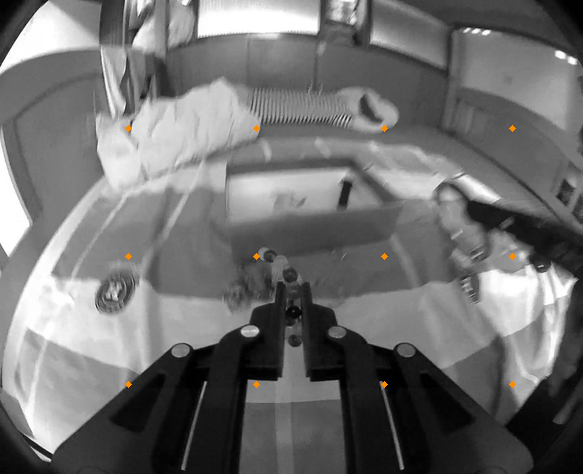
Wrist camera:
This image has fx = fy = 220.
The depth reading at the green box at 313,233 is 13 inches.
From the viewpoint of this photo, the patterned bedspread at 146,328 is 8 inches away.
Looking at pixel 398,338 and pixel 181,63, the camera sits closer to pixel 398,338.
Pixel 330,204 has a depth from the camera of 17 inches.
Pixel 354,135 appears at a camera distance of 34 inches.
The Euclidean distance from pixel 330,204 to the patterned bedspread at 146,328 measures 15 inches.
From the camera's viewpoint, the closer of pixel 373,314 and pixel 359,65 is pixel 373,314.
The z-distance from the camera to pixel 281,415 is 7 inches.
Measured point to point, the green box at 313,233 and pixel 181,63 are 49 inches apart.
